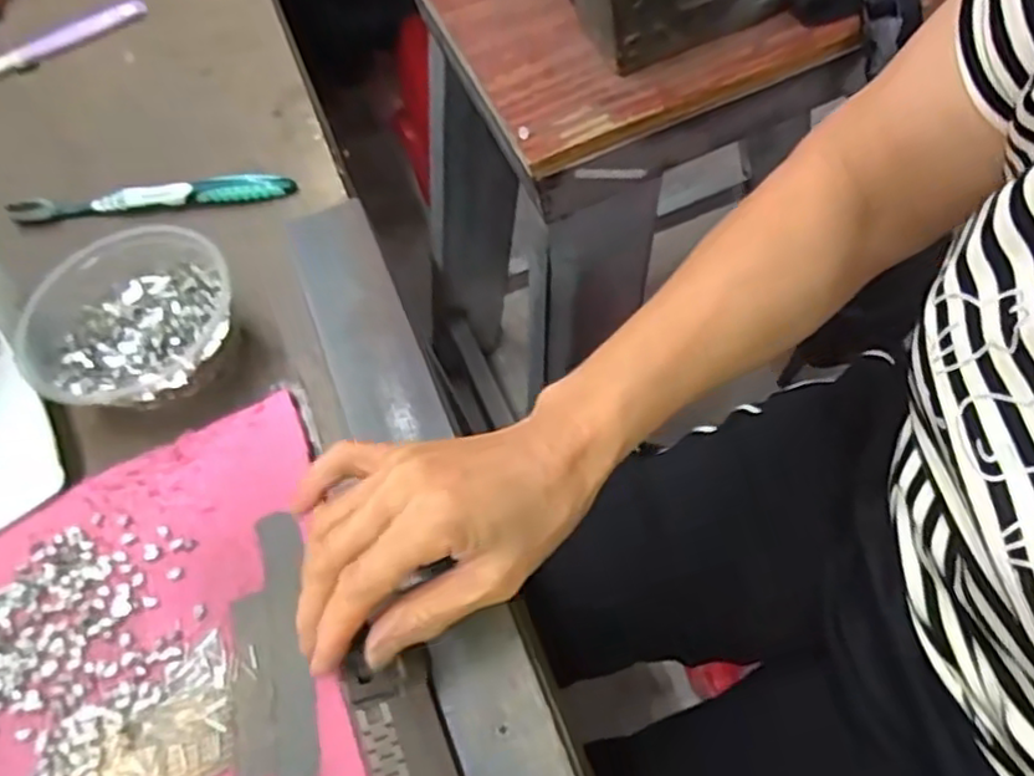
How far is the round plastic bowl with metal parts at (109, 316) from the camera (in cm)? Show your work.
Edge pixels: (18, 323), (233, 321)
Real size across the line of sight ≈ 11.6 cm
Size in pixels = √((233 - 18)² + (323 - 321)²) = 215 px
Focal length ≈ 770 px
Depth = focal length × real size / size in pixels = 770 × 11.6 / 215 = 41.5 cm
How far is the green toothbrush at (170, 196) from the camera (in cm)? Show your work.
Edge pixels: (6, 212), (297, 183)
Real size across the line of sight ≈ 18.7 cm
Size in pixels = √((297 - 6)² + (212 - 183)²) = 292 px
Depth = focal length × real size / size in pixels = 770 × 18.7 / 292 = 49.3 cm
